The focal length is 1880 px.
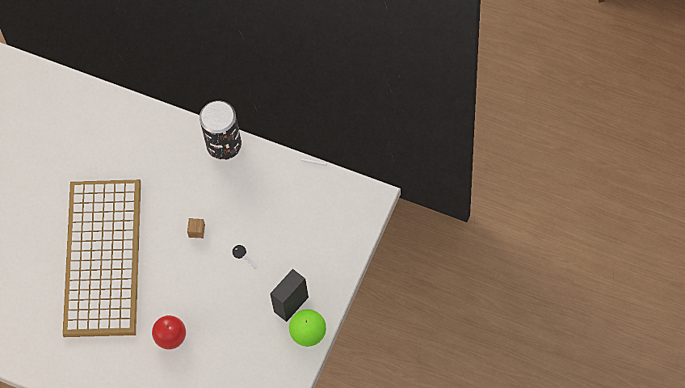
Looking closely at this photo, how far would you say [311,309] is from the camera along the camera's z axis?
330.5 cm

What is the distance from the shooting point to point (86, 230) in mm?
3417

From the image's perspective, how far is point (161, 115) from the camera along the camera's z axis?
3.526 metres

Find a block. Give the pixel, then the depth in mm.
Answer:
[195,228], 3398 mm

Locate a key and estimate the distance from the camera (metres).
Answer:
[241,254], 3.399 metres

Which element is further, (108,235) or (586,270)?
(586,270)

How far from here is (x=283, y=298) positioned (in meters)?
3.264

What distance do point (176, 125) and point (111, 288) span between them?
13.64 inches

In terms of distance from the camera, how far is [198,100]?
4415mm

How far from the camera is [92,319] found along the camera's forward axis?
3348mm

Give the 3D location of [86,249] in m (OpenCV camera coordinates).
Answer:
(-0.465, 0.100, 3.402)

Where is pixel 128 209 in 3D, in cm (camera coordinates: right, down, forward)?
(-39.1, 2.9, 343.0)

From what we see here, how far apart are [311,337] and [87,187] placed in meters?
0.521

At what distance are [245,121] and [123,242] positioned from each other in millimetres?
1053

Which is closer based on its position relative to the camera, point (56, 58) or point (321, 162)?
point (321, 162)

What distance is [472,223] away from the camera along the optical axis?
14.454 feet

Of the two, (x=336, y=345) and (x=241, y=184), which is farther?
(x=336, y=345)

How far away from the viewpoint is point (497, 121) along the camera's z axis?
4512 millimetres

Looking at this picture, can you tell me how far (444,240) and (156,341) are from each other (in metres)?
1.237
